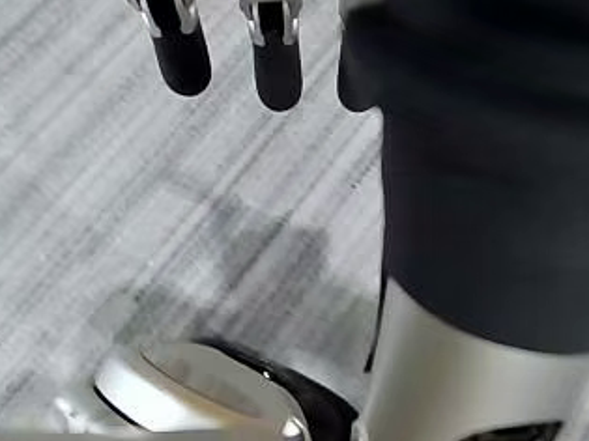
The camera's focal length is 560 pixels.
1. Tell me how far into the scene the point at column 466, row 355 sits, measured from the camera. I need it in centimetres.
Its depth is about 8.7 cm.
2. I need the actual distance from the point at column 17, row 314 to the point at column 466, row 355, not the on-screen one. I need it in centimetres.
Estimated: 55.1 cm.
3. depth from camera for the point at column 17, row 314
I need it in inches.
Estimated at 21.8 in.
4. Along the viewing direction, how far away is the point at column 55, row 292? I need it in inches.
The depth is 22.1 in.
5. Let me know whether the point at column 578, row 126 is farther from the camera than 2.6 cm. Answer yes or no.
yes
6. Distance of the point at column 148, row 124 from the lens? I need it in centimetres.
Roughly 61.1 cm from the viewpoint.
